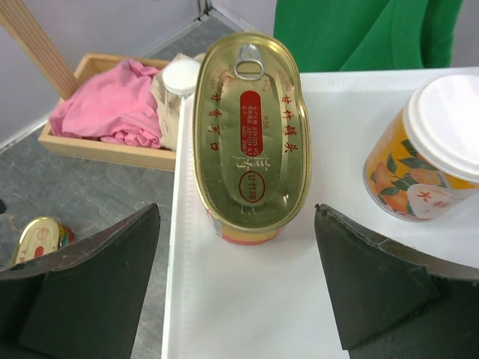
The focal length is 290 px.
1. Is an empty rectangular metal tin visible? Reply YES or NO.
NO
